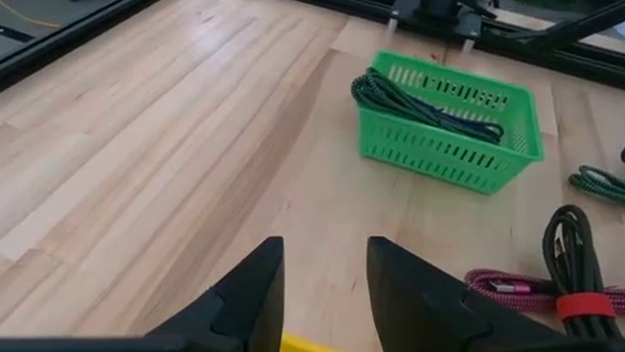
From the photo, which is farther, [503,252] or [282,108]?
[282,108]

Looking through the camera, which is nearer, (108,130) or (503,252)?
(503,252)

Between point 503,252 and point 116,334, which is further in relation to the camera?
point 503,252

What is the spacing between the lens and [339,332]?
262mm

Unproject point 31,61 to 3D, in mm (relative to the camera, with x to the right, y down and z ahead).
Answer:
(-284, -116, 407)

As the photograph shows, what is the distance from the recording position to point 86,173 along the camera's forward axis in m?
0.323

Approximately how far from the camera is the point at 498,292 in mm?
288

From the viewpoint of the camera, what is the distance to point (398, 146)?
0.364 m

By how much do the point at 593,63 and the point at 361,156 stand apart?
39.9 cm

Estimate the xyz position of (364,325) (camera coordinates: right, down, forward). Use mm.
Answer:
(33, 96, 267)

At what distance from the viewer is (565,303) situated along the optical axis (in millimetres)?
273

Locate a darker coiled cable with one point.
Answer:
(401, 101)

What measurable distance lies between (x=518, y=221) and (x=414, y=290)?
32.5 cm

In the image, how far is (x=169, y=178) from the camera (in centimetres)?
33.2

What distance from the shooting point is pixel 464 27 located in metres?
0.580

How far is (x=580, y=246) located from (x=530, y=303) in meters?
0.051

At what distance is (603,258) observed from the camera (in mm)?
344
